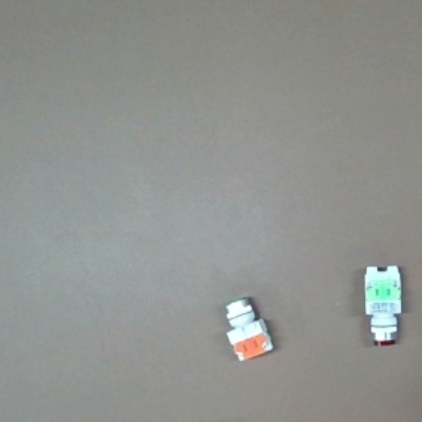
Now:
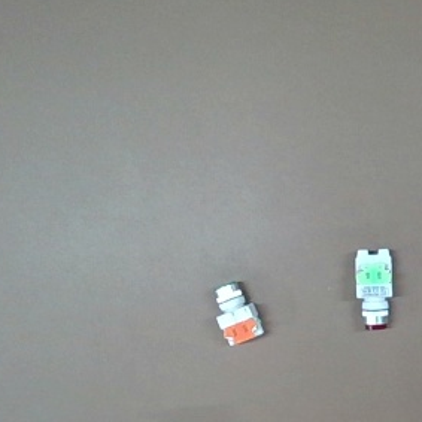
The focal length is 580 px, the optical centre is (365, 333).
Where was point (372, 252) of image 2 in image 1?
[381, 269]
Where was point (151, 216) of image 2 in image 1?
[162, 233]
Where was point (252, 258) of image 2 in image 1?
[262, 274]
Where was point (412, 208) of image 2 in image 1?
[420, 225]
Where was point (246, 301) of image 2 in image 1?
[256, 317]
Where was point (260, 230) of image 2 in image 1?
[270, 247]
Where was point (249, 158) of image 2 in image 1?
[260, 176]
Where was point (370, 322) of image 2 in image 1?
[379, 338]
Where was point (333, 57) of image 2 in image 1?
[343, 78]
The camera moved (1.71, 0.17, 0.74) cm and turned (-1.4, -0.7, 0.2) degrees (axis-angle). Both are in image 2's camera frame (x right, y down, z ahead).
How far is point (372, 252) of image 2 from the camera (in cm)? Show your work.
Match in image 1: (381, 269)
Lens distortion: small
Corrected for the turn = (381, 269) rotated by (1.4, 0.7, -0.2) degrees = (388, 255)
Parallax in x = 388 - 372 = 16 px
Pixels from centre = 388 - 365 = 23 px
Depth = (focal length * move right - pixels from centre * move ahead) / parallax = (580 * 1.71 - 23 * 0.74) / 16 = (991.8 - 17.02) / 16 = 974.78 / 16 = 60.9 cm
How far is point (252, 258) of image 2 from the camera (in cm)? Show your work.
Match in image 1: (262, 274)
Lens distortion: small
Corrected for the turn = (262, 274) rotated by (1.4, 0.7, -0.2) degrees = (269, 260)
Parallax in x = 269 - 252 = 17 px
Pixels from centre = 269 - 365 = -96 px
Depth = (focal length * move right - pixels from centre * move ahead) / parallax = (580 * 1.71 - (-96) * 0.74) / 17 = (991.8 - (-71.04)) / 17 = 1062.84 / 17 = 62.5 cm
